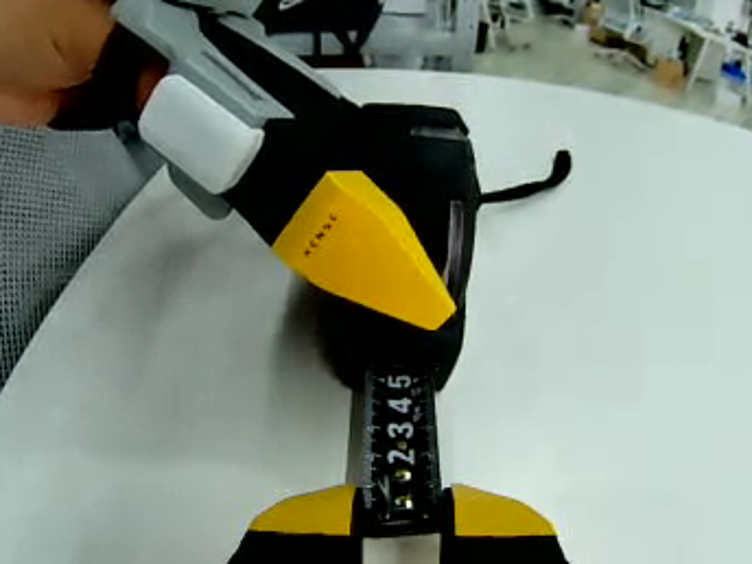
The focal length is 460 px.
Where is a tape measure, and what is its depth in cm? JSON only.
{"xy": [401, 492], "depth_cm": 11.4}
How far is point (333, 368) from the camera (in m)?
0.173
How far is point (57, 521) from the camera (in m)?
0.104
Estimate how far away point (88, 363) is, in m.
0.158
